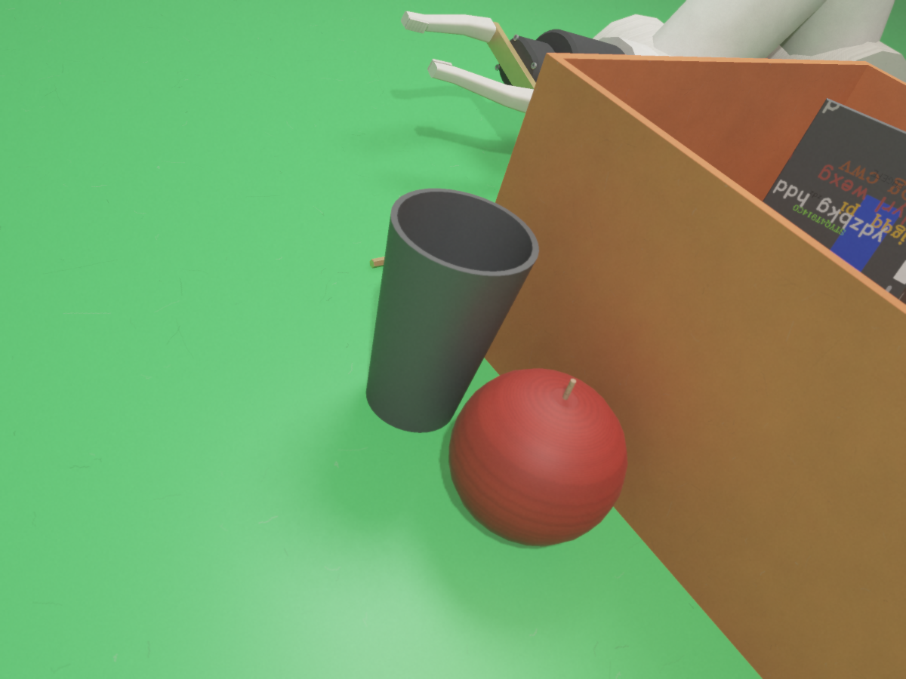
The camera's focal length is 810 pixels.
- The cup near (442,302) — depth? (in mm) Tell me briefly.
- The distance between the lens and the cup near (442,302) is 351 millimeters.
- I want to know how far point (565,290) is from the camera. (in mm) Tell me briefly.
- Point (565,290) has a depth from the camera of 409 millimeters.
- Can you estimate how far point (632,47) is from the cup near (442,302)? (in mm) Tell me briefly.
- The distance separating the cup near (442,302) and point (632,47) is roughly 418 millimeters.
